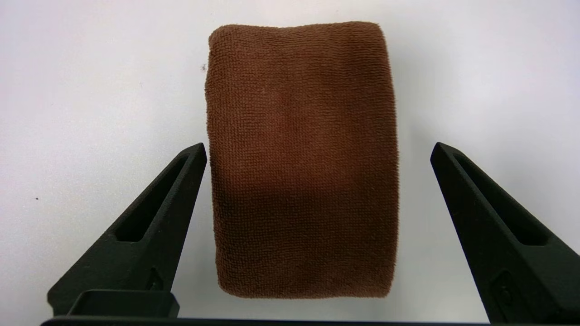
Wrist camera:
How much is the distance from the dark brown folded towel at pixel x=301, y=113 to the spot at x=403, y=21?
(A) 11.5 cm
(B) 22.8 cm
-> (A) 11.5 cm
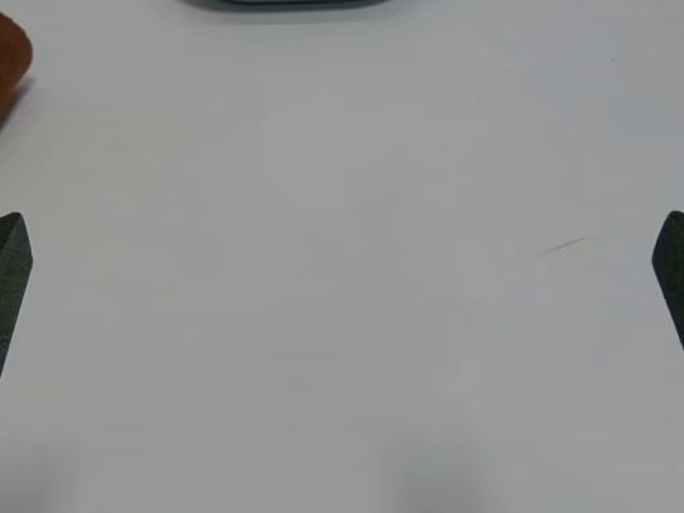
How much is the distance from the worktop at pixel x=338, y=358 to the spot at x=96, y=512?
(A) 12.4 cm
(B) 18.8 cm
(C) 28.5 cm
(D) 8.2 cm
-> (D) 8.2 cm
